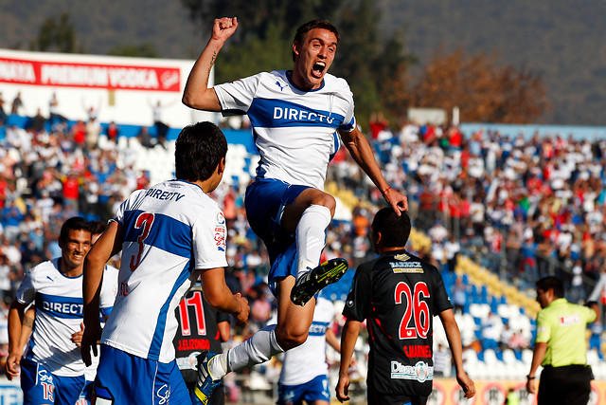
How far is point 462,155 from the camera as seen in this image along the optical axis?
94.7 ft

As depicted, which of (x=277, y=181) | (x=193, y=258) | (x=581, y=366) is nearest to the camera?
(x=193, y=258)

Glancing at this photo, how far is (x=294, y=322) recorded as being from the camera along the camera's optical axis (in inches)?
231

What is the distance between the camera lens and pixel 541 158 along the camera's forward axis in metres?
29.6

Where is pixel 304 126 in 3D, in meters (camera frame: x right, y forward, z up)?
(0.01, 6.45, 0.55)

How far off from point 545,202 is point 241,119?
10496 mm

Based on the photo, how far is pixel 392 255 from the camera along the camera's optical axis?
7.18 meters

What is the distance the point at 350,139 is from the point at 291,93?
2.67ft

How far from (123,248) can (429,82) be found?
72.5 meters

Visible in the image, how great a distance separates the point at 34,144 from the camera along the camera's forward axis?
24.5 meters

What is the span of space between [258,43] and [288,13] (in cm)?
458

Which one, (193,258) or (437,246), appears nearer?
(193,258)

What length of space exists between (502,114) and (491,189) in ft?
173

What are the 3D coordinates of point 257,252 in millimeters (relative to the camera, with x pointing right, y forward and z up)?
(-1057, 20625, -1155)

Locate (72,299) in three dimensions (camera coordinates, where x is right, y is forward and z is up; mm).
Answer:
(-2035, 7906, -852)

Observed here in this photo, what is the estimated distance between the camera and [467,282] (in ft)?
71.4

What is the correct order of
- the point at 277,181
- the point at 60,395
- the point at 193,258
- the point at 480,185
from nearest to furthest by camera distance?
the point at 193,258 → the point at 277,181 → the point at 60,395 → the point at 480,185

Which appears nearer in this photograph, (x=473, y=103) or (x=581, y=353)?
(x=581, y=353)

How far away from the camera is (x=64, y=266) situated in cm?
798

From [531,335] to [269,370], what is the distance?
266 inches

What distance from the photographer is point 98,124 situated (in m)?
27.6

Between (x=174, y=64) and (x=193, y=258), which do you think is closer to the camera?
(x=193, y=258)

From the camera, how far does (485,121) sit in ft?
245
